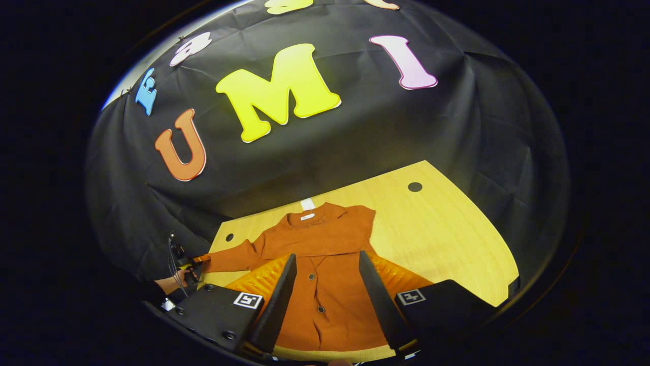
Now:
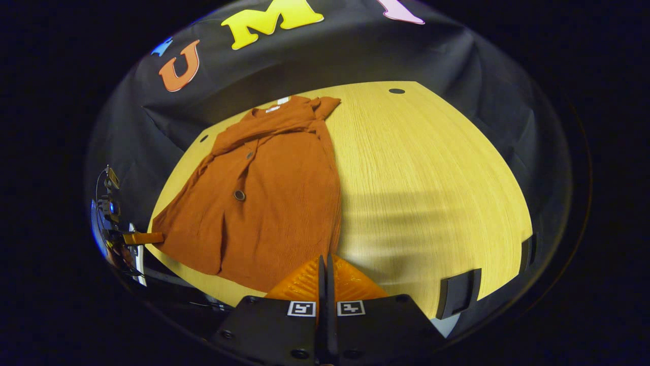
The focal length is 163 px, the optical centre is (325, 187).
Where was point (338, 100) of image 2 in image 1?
[373, 212]
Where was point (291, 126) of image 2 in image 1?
[341, 248]
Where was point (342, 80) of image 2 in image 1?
[361, 176]
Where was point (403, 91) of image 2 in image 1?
[420, 186]
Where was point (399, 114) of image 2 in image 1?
[424, 220]
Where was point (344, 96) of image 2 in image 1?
[370, 200]
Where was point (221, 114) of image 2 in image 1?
[241, 209]
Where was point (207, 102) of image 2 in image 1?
[225, 197]
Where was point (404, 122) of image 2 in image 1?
[430, 231]
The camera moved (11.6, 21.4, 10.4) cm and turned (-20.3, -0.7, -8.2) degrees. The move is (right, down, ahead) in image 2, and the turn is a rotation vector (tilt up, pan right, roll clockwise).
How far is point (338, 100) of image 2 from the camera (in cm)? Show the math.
Same point in image 1: (373, 212)
Lens distortion: too large to triangulate
Depth by eye ≈ 42.8 cm
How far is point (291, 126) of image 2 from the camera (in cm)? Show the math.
Same point in image 1: (341, 248)
Lens distortion: too large to triangulate
Depth by eye ≈ 37.1 cm
